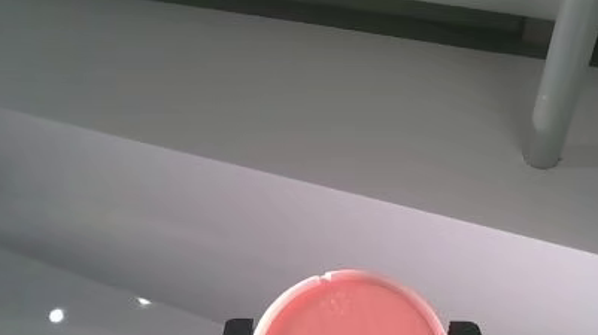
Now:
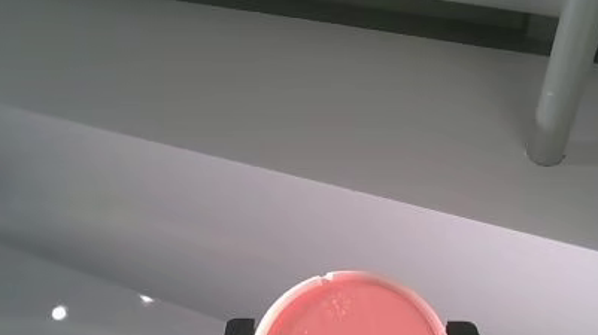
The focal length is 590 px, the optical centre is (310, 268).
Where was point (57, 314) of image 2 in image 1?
[54, 317]
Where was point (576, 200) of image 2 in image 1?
[572, 202]
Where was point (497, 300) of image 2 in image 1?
[494, 302]
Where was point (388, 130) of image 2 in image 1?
[385, 133]
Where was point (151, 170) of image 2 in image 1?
[148, 173]
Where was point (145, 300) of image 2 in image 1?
[142, 302]
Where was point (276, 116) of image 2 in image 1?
[274, 119]
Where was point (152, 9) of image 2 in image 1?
[150, 12]
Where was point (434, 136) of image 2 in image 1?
[431, 139]
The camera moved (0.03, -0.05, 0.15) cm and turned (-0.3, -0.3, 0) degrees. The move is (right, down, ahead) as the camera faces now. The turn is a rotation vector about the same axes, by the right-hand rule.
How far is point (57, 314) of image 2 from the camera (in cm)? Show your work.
In image 1: (54, 317)
Lens distortion: small
With the camera's turn undone = (54, 317) rotated by (0.3, 0.3, 0) degrees = (58, 314)
Parallax in x = 58 - 57 = 1 px, too small to triangulate
Depth ≈ 142.9 cm
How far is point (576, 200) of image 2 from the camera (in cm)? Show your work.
In image 1: (572, 202)
Lens distortion: small
With the camera's turn undone = (572, 202) rotated by (0.3, 0.3, 0) degrees = (576, 199)
Parallax in y = 199 - 200 = -1 px, too small to triangulate
Depth ≈ 72.5 cm
